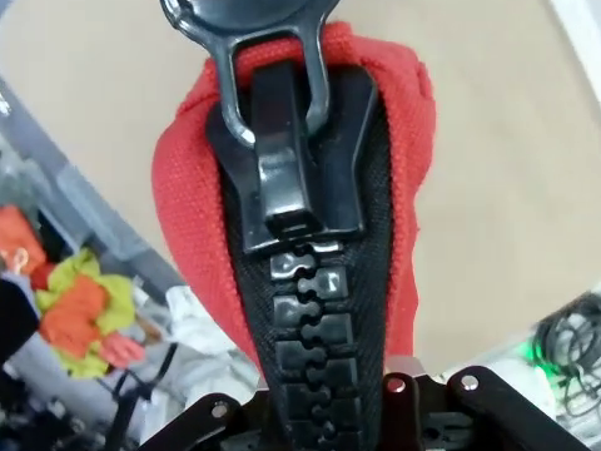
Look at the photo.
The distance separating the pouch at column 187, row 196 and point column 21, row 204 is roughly 1.572m.
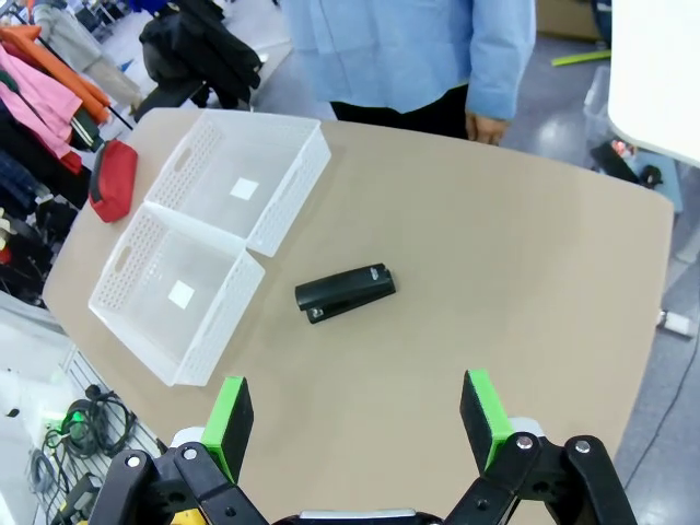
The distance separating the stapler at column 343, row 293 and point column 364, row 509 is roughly 0.255m.
